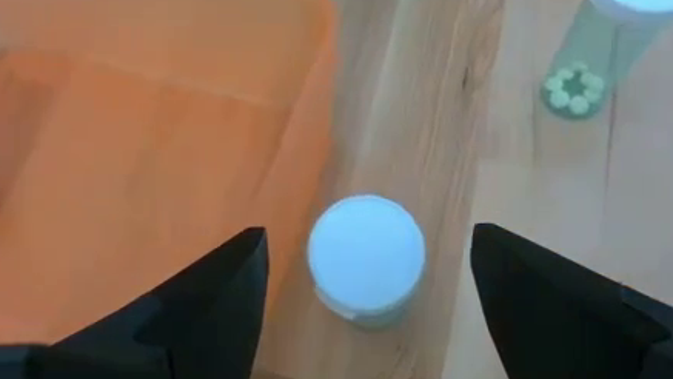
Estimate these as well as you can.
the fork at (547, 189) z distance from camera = not visible
